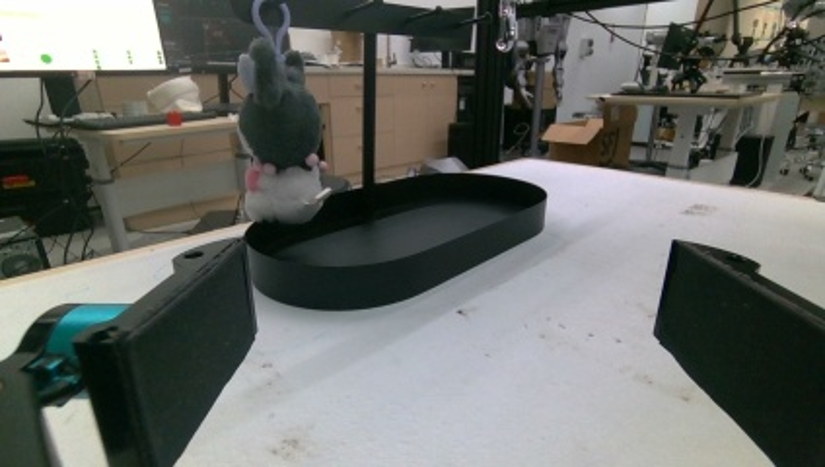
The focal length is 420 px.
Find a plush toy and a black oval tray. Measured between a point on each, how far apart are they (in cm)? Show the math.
Plush toy: at (279, 119), depth ≈ 28.9 cm
Black oval tray: at (395, 236), depth ≈ 38.4 cm
Gap in the image plane ≈ 11.1 cm
Depth gap = 38.4 - 28.9 = 9.5 cm
Total distance = √(gap in the image plane² + depth gap²) = √(11.1² + 9.5²) = 14.6 cm
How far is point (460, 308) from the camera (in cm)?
26.4
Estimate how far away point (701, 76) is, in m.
1.77
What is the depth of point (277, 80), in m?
0.28
